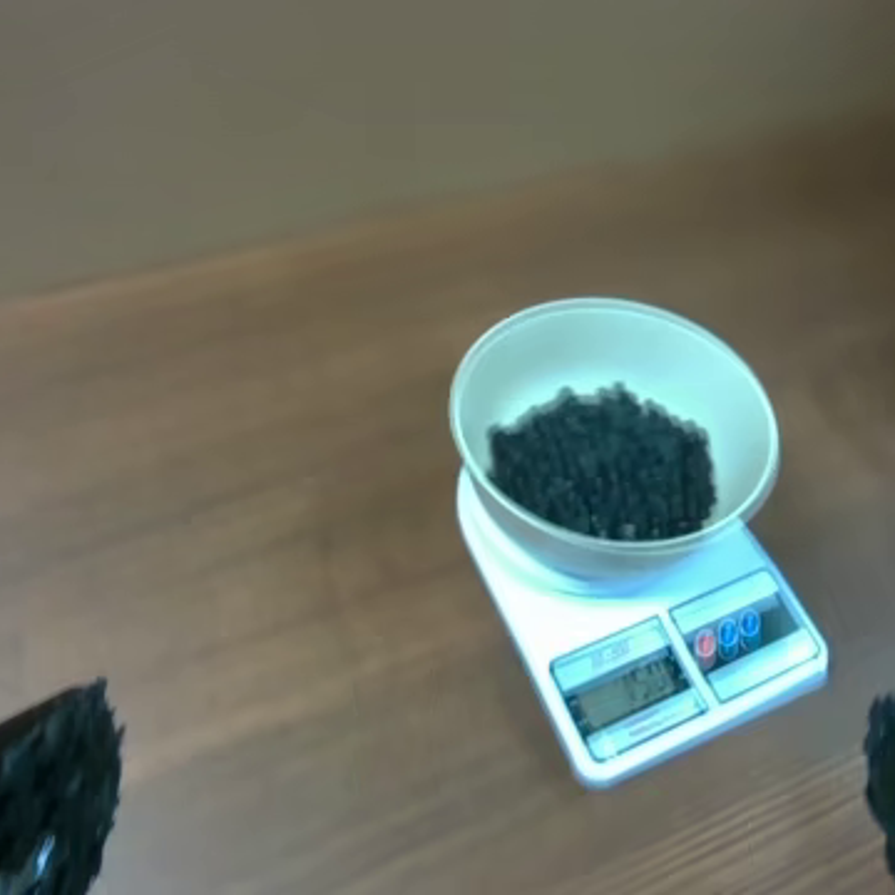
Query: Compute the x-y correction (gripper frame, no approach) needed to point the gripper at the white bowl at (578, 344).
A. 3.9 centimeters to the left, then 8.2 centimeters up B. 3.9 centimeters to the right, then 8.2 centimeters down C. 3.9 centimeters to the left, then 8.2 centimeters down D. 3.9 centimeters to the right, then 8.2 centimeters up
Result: B. 3.9 centimeters to the right, then 8.2 centimeters down
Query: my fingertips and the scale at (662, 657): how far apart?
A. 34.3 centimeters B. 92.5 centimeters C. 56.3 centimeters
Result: A. 34.3 centimeters
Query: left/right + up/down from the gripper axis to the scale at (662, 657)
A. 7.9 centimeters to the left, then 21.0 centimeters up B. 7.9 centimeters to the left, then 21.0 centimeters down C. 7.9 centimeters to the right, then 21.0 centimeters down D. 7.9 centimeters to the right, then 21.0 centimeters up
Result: C. 7.9 centimeters to the right, then 21.0 centimeters down
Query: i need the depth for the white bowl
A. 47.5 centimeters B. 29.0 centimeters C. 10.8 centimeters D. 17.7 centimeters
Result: A. 47.5 centimeters
